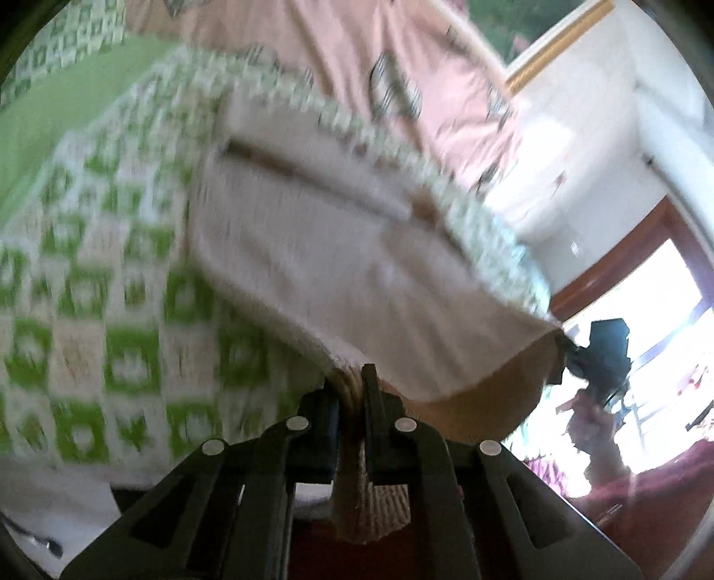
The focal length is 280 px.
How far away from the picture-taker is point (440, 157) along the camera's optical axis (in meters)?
0.790

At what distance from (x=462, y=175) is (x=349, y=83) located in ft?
1.763

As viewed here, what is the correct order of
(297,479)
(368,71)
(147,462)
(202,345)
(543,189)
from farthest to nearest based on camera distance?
(543,189) → (368,71) → (202,345) → (147,462) → (297,479)

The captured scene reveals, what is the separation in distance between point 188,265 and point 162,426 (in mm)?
119

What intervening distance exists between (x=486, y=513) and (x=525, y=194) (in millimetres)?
1749

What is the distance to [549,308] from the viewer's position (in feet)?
5.404

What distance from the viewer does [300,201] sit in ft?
1.052

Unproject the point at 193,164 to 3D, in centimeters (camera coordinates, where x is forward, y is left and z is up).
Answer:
(24.3, 17.4, 15.0)

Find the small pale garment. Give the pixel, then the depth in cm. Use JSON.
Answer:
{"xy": [339, 250], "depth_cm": 31.3}

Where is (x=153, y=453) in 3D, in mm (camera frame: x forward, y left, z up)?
(116, 120, -93)

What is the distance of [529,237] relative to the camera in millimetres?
1651

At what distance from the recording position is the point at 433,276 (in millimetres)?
396

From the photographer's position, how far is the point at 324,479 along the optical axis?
0.063m

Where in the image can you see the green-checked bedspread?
(89, 312)

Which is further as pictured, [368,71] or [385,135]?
[385,135]

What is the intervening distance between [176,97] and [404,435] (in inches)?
19.17

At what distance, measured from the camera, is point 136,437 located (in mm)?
112

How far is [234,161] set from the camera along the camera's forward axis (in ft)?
0.928

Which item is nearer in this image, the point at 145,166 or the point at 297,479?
the point at 297,479
